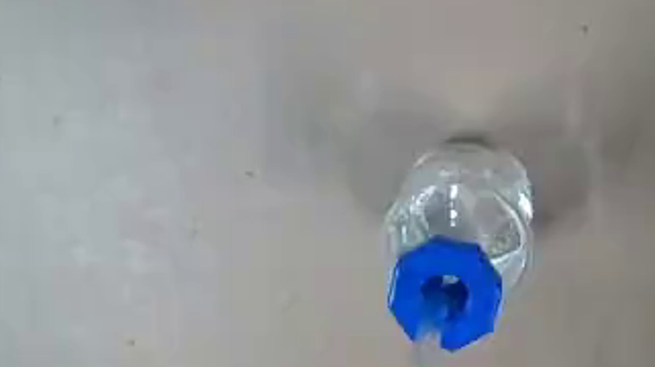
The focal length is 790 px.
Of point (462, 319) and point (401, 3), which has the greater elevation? point (462, 319)
